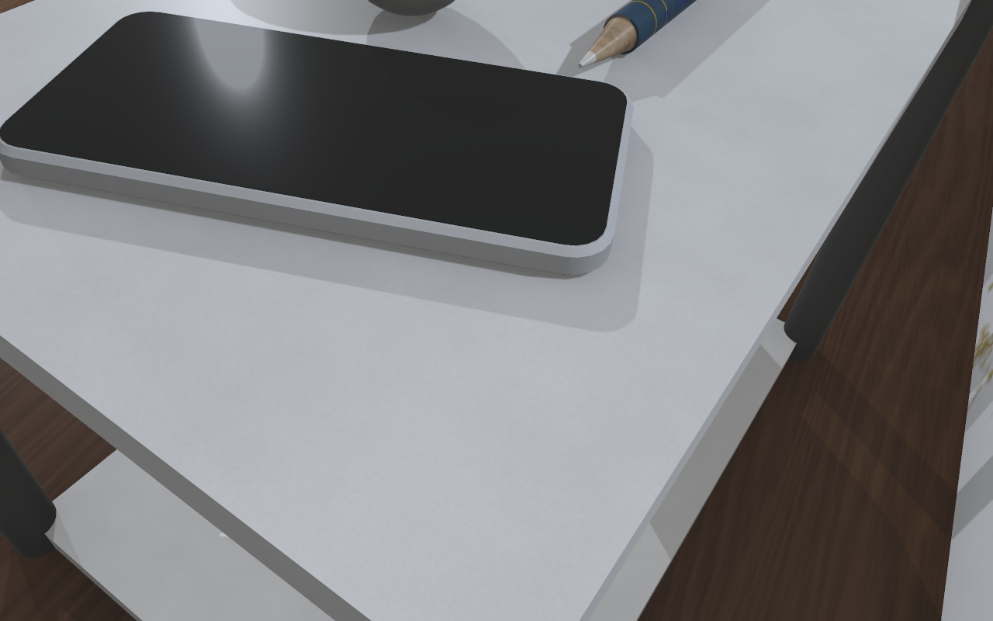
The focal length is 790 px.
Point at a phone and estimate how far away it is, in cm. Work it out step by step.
Pixel: (336, 139)
Edge pixels: (37, 92), (621, 184)
Size in the image = √((621 - 37)² + (184 - 92)²) = 591 px
Physical size ≈ 14.1 cm
Distance = focal length × physical size / size in the image = 790 × 14.1 / 591 = 18.8 cm
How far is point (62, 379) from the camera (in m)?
0.14
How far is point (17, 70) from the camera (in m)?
0.21
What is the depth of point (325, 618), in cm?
31.1
